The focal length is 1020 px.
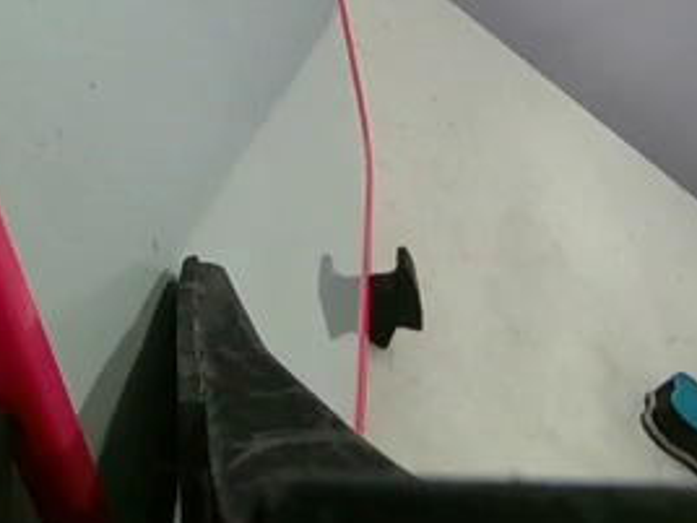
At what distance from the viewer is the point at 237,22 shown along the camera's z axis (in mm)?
192

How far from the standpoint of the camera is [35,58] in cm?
9.7

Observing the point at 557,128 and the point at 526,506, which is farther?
the point at 557,128

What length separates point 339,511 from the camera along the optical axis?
0.112 ft

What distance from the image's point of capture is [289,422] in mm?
90

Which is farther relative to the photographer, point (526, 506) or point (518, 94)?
point (518, 94)

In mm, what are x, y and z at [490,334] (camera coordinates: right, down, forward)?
(57, 30, 453)

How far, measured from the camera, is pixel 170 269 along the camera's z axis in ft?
0.442

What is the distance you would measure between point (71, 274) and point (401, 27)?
54.5cm

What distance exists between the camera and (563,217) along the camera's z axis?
0.588 metres

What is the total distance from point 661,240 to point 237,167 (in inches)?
20.76

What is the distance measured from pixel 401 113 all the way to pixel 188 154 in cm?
39.9

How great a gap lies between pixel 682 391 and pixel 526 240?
0.099 metres

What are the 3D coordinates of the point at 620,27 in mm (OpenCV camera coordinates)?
(198, -175, 796)

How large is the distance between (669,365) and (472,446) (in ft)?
0.646

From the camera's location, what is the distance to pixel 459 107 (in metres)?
0.598

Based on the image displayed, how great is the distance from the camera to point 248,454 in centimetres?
8.1

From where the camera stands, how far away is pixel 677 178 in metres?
0.843

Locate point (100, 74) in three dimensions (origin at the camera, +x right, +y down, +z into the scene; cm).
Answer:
(-2.9, -2.2, 11.5)

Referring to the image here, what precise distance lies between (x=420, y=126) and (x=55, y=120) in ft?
1.488
